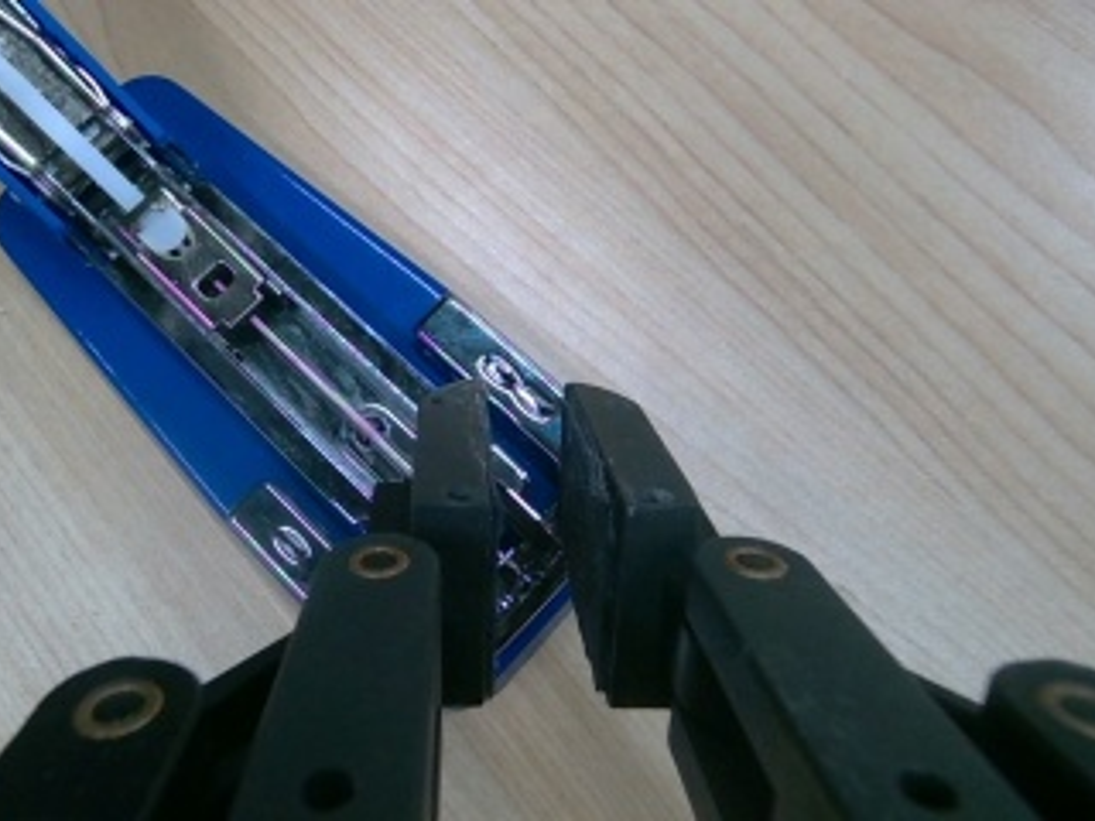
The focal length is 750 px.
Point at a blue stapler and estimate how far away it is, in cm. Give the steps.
Location: (272, 333)
Edges: (118, 387), (296, 174)
Size in the image = sqrt((296 - 118)**2 + (387 - 174)**2) = 278 px
Actual size ~ 5.3 cm
Depth = focal length * actual size / size in the image = 750 * 5.3 / 278 = 14.3 cm
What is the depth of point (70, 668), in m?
0.133
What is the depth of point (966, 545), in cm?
12.6
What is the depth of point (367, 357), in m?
0.125
